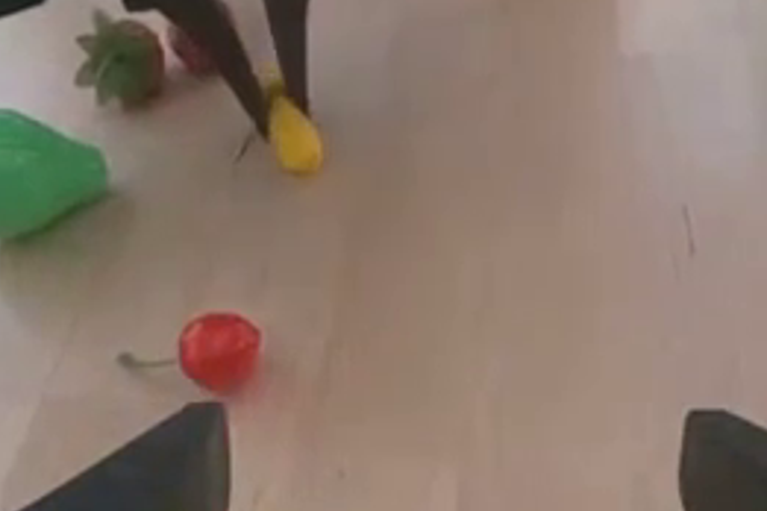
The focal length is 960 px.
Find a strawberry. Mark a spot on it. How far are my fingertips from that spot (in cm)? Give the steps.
Where the fingertips would meet: pixel (458, 475), depth ≈ 10.9 cm
Strawberry: pixel (124, 66), depth ≈ 40.4 cm
Ahead = object depth - fingertip depth = 40.4 - 10.9 = 29.5 cm
Right of the fingertips ≈ -11.3 cm
Down from the fingertips ≈ -12.4 cm
Straight-line distance = sqrt(ahead^2 + right^2 + down^2) = sqrt(29.5^2 + (-11.3)^2 + (-12.4)^2) = 33.9 cm
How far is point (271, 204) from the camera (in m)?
0.357
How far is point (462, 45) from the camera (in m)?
0.399
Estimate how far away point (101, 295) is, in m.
0.343
